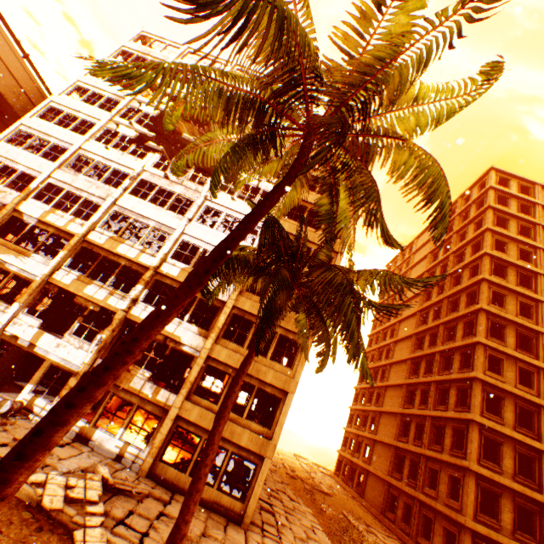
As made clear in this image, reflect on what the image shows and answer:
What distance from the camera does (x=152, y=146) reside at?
20.2 m

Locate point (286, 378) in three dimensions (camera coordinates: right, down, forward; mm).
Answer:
(774, 5552, 14156)

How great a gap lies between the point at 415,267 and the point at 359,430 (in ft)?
79.3

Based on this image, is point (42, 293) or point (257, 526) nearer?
point (257, 526)

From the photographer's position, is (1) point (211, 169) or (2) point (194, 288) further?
(1) point (211, 169)

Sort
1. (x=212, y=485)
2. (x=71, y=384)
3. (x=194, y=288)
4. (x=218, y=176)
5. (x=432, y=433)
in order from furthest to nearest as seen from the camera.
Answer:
(x=432, y=433) > (x=71, y=384) > (x=212, y=485) > (x=218, y=176) > (x=194, y=288)

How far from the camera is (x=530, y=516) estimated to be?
58.1ft

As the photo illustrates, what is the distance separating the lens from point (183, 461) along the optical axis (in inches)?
528

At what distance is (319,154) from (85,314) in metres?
15.8

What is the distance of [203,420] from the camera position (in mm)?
13031

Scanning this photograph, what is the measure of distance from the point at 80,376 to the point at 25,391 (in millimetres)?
2533

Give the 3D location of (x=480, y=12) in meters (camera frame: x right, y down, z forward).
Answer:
(2.16, -2.69, 2.81)

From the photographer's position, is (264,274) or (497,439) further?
(497,439)

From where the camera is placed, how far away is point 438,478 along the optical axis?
67.0 ft

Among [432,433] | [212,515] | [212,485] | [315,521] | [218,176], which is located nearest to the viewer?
[218,176]

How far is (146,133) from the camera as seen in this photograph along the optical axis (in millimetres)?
20703

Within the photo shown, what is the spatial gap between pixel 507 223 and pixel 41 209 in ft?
131

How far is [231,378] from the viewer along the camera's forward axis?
14031 millimetres

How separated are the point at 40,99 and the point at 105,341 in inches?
905

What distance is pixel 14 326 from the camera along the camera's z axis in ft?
46.0

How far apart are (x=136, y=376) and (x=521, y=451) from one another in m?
25.7

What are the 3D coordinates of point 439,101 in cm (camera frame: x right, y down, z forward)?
(338, -345, 550)

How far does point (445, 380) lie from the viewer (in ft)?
78.0
